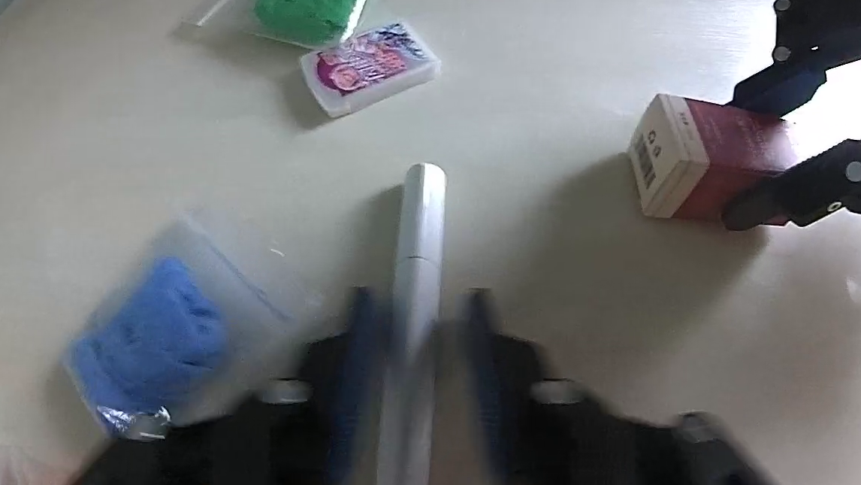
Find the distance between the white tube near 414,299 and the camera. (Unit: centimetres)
12.0
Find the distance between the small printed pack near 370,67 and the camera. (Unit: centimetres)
15.8
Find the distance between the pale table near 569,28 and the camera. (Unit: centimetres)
17.7
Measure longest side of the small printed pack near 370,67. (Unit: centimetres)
4.6
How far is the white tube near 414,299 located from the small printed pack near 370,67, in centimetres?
8.4
